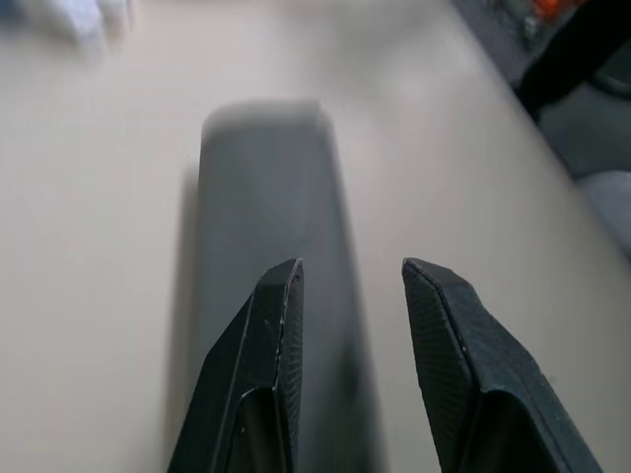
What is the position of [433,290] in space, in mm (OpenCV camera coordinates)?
(23, 10, 76)

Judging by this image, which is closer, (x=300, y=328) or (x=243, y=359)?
(x=243, y=359)

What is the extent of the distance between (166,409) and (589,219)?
0.19 m

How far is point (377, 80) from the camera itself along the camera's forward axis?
0.21 meters

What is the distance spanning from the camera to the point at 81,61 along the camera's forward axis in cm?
21.6

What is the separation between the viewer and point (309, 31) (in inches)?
9.27

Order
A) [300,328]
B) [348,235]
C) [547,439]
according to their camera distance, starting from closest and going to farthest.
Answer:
[547,439], [300,328], [348,235]

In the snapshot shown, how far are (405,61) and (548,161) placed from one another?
0.10 m

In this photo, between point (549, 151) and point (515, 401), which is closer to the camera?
point (515, 401)

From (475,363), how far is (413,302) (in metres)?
0.03

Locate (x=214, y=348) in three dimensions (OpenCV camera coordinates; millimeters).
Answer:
(-17, 19, 67)

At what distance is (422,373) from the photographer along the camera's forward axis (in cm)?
8.2

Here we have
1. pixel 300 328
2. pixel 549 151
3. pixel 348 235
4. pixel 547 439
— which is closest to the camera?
pixel 547 439

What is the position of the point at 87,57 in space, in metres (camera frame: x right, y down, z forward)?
(-0.128, -0.104, 0.218)

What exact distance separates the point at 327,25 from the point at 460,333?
0.756 ft

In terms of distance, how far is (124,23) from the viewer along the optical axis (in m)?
0.23

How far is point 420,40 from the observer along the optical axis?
235mm

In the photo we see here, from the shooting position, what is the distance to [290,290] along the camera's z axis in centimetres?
8.0

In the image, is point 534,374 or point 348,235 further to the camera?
point 348,235

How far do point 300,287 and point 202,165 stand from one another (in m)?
0.09

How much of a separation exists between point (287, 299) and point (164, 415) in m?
0.07

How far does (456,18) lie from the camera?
249 mm

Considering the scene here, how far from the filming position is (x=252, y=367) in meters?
0.06
